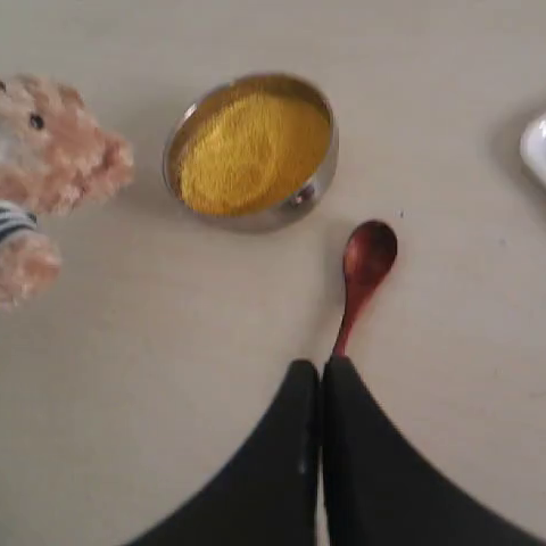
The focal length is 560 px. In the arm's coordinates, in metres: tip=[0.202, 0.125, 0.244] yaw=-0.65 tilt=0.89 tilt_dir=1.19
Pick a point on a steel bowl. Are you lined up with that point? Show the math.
Steel bowl: pixel (294, 207)
Where the gripper would land if lowered straight down: (441, 494)
Error right in the image ≈ -0.082 m
Error up in the image ≈ 0.187 m
Image right, in the arm's axes = (cos(yaw), sin(yaw)) = (cos(-0.65), sin(-0.65)) = (0.796, -0.605)
Image up, in the arm's axes = (-sin(yaw), cos(yaw)) = (0.605, 0.796)
Move = error right × image right + error up × image up = -0.082 × (0.796, -0.605) + 0.187 × (0.605, 0.796) = (0.048, 0.198) m
Goal = tip + move = (0.202, 0.125) + (0.048, 0.198) = (0.250, 0.323) m
Length of the move = √(0.048² + 0.198²) = 0.204 m
Lined up (within 0.02 m)? 0.204 ≥ 0.02, so no
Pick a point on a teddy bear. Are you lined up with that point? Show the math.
Teddy bear: pixel (36, 156)
Where the gripper would land if lowered straight down: (441, 494)
Error right in the image ≈ -0.250 m
Error up in the image ≈ 0.216 m
Image right, in the arm's axes = (cos(yaw), sin(yaw)) = (cos(-0.65), sin(-0.65)) = (0.796, -0.605)
Image up, in the arm's axes = (-sin(yaw), cos(yaw)) = (0.605, 0.796)
Move = error right × image right + error up × image up = -0.250 × (0.796, -0.605) + 0.216 × (0.605, 0.796) = (-0.068, 0.323) m
Goal = tip + move = (0.202, 0.125) + (-0.068, 0.323) = (0.134, 0.448) m
Length of the move = √((-0.068)² + 0.323²) = 0.330 m
Lined up (within 0.02 m)? 0.330 ≥ 0.02, so no
